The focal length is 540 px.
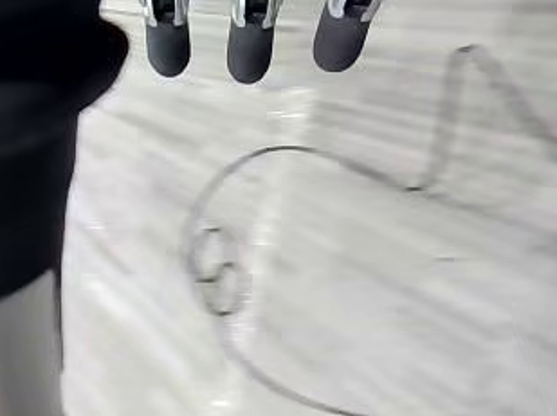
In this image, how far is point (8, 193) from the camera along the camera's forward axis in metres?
0.095

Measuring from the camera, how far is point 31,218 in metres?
0.106

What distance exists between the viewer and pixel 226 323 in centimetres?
94.3

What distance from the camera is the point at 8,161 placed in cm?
8.8

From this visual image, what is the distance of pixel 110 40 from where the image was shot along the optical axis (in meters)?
0.078

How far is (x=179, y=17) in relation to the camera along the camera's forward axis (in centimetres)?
17.0

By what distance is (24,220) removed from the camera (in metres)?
0.104
